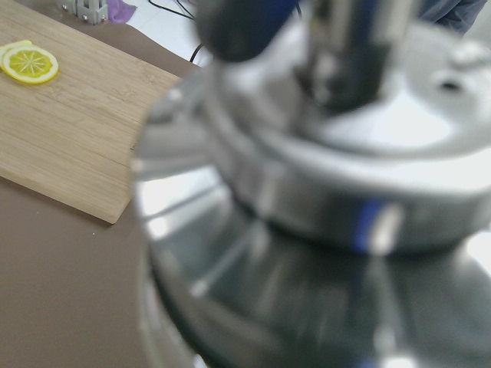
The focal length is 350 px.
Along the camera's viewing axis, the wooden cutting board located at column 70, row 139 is 40.4cm out.
